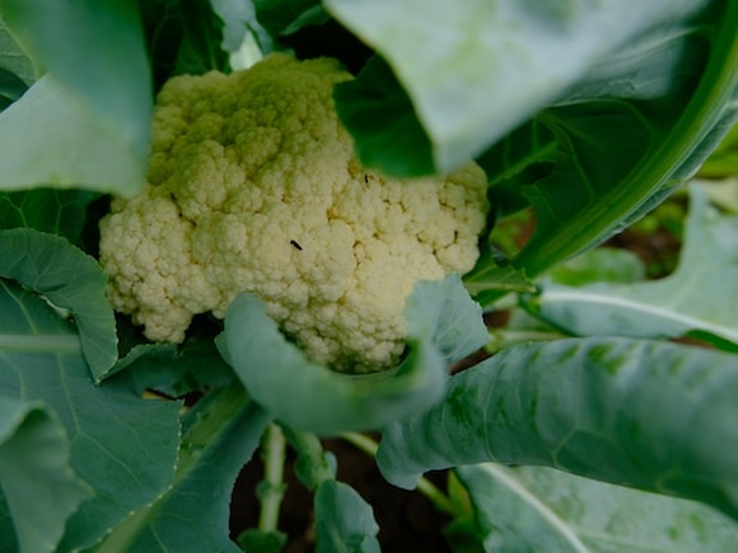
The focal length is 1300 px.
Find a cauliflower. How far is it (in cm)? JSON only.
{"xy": [280, 217], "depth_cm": 54.2}
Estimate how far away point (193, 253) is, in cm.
56.1
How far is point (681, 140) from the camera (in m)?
0.513
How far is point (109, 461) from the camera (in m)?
0.520
